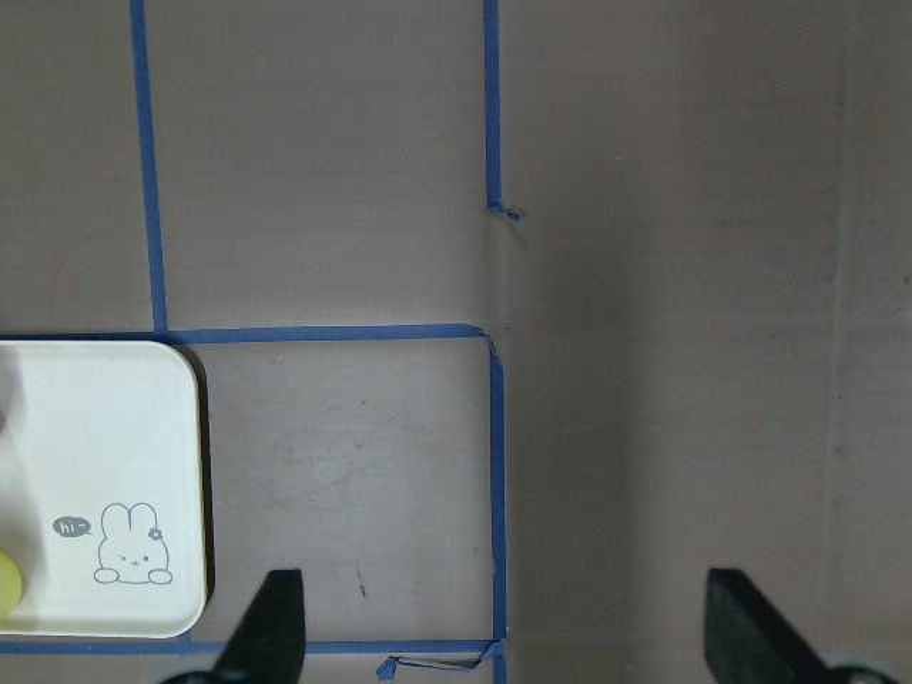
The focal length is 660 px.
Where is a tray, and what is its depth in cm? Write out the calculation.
Location: (86, 426)
Edge pixels: (107, 339), (107, 637)
Size in the image = 637 − 339 = 298 px
Physical size ≈ 22.7 cm
Distance from the camera = focal length × physical size / size in the image = 660 × 22.7 / 298 = 50.3 cm
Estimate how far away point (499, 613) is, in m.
0.495
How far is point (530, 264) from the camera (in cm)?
46.3
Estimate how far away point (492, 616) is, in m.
0.495
